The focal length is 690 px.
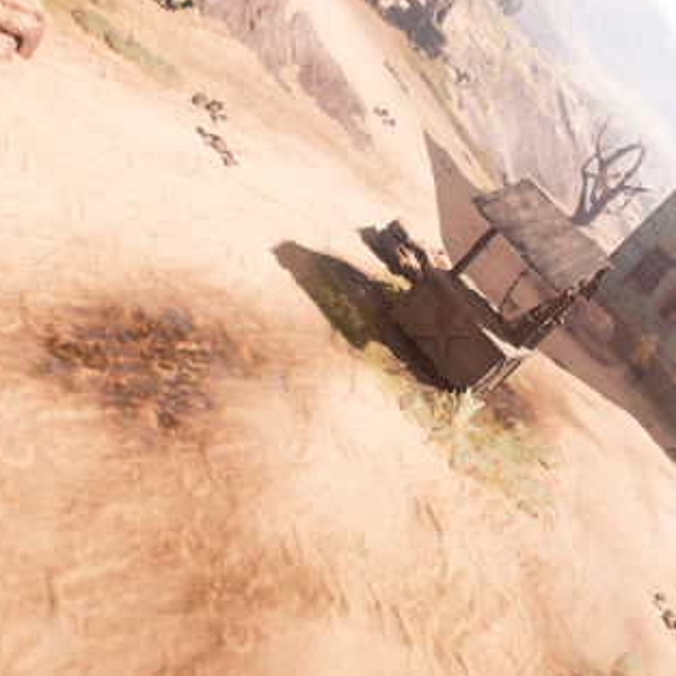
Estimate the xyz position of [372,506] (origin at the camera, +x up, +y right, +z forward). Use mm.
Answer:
(-1280, 294, 5248)

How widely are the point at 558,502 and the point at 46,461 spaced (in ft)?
18.6

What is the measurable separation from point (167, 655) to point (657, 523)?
8.50m

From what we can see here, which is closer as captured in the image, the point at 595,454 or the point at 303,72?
the point at 595,454

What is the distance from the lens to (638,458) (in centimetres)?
1193

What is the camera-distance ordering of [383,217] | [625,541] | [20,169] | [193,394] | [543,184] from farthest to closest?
[543,184] > [383,217] > [625,541] > [20,169] > [193,394]

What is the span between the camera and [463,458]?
6742 millimetres

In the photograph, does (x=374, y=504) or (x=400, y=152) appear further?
(x=400, y=152)

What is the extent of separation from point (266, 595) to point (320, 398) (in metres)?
2.29

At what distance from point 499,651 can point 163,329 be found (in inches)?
131

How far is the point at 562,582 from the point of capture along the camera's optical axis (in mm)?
6123

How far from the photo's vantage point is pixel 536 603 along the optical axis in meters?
5.54

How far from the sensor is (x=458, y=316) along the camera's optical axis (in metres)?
8.21

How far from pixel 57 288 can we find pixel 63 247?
54 centimetres

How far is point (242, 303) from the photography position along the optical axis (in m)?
6.40

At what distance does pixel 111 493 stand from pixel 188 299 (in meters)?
2.33

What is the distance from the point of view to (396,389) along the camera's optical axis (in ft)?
23.5

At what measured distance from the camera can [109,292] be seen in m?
5.22

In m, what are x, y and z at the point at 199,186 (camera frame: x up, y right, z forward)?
(1.59, -1.38, 7.79)

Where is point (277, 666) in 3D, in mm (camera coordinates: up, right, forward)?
(-1676, -280, 3597)

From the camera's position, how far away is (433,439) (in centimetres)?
685

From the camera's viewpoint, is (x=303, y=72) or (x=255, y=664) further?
(x=303, y=72)

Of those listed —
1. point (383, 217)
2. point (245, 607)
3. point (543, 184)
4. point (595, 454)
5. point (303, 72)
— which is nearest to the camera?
point (245, 607)
